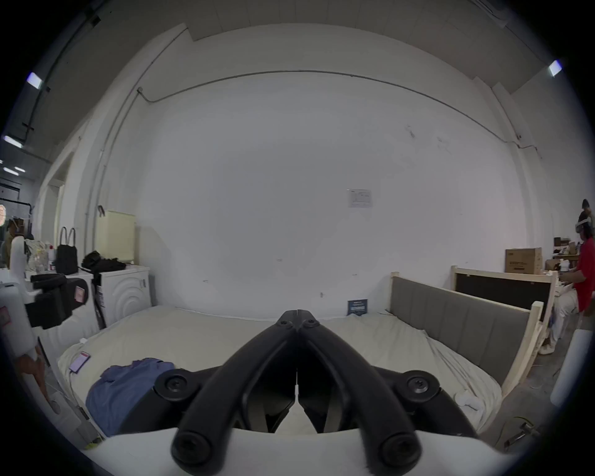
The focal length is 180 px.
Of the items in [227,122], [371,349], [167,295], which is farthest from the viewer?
[227,122]

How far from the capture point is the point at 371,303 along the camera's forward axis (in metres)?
1.376

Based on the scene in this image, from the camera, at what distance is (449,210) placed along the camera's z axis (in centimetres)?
144.4

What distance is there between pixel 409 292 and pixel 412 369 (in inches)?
24.17

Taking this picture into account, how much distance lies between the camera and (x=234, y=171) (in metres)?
1.442

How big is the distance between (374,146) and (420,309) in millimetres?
1482

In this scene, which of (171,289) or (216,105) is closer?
(171,289)

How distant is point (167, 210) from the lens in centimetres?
141.6

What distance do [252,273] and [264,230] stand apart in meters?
0.370

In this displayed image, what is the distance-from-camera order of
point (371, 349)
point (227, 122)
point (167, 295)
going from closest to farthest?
point (371, 349) → point (167, 295) → point (227, 122)

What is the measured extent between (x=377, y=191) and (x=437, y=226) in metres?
0.779

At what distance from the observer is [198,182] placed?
1.435 metres

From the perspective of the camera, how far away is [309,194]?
1.436m

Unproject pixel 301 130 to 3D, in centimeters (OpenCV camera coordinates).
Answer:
(3.4, -101.8, 147.4)

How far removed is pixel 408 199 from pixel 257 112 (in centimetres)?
175.0

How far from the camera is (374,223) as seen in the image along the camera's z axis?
1.428 m

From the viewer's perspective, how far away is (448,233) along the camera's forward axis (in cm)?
142.9

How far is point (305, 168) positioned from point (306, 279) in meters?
0.940

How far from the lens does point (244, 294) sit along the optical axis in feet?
4.488

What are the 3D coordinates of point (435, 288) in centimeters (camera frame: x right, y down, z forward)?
(78.4, 28.9, 77.8)

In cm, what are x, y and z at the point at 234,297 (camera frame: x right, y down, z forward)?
(-52.8, 49.3, 136.5)

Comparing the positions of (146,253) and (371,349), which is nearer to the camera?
(371,349)
